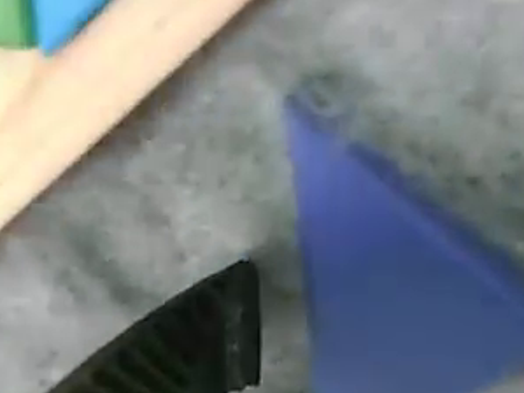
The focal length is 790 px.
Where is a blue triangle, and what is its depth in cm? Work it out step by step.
Pixel: (423, 313)
Opposite edges: (307, 289), (516, 267)
Size in pixels = √((516 - 307)² + (289 - 267)²) = 210 px
True size ≈ 3.4 cm
Depth = focal length · true size / size in pixels = 790 · 3.4 / 210 = 12.8 cm
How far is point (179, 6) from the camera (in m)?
0.109
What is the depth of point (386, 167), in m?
0.123
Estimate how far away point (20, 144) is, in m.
0.123
